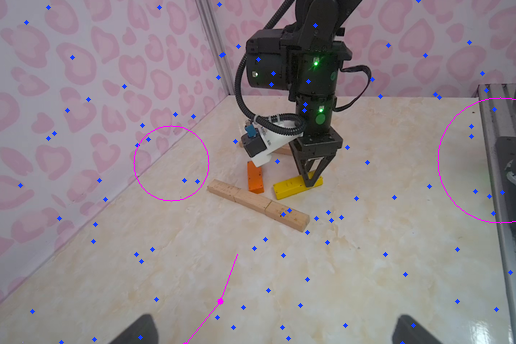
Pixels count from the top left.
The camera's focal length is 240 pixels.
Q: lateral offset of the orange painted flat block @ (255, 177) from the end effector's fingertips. Just about 0.038 metres to the left.
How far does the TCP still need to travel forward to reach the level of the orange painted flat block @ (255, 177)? About 0.386 metres, forward only.
